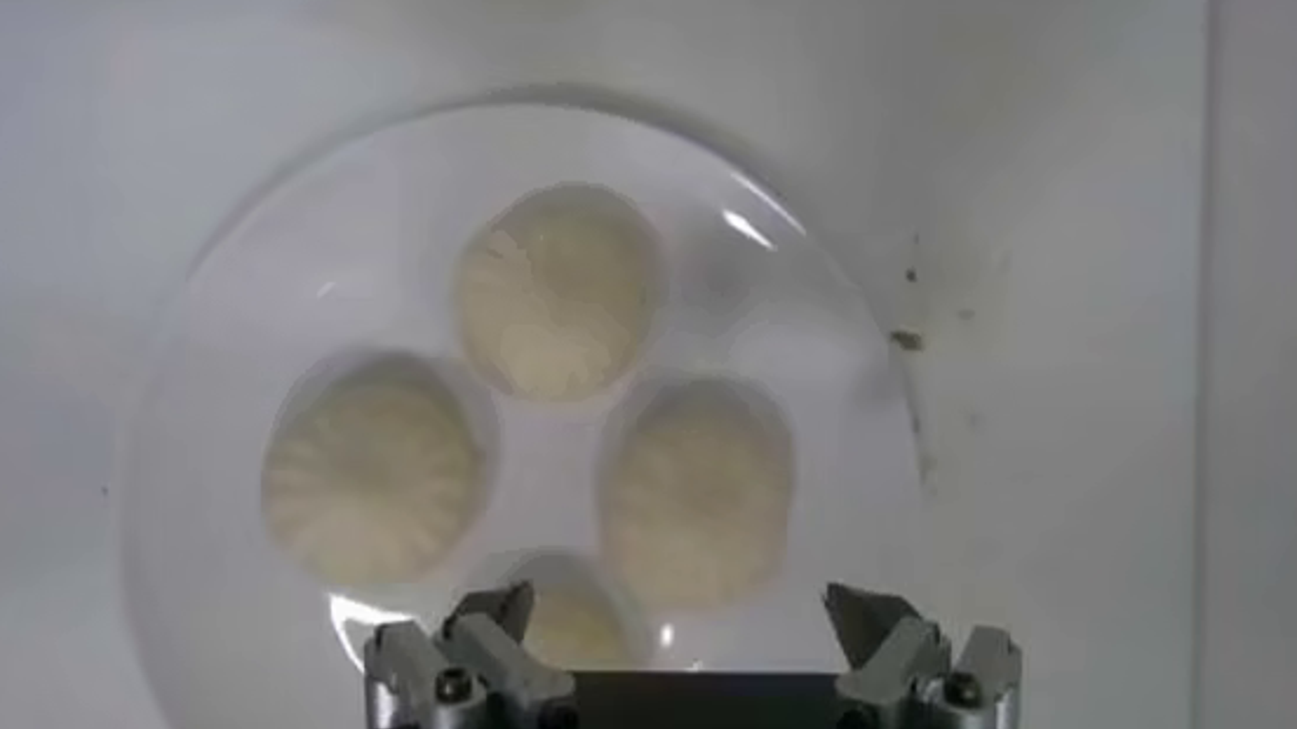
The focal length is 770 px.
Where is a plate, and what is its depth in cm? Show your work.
Position in the image: (320, 285)
Edges: (126, 583), (861, 301)
Size in the image = sqrt((861 - 126)^2 + (583 - 301)^2) = 787 px
Real size ≈ 30.4 cm
Distance from the camera = focal length * real size / size in the image = 770 * 30.4 / 787 = 29.7 cm
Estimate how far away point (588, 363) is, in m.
0.306
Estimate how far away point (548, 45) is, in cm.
31.1
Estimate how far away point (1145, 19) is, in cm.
34.0
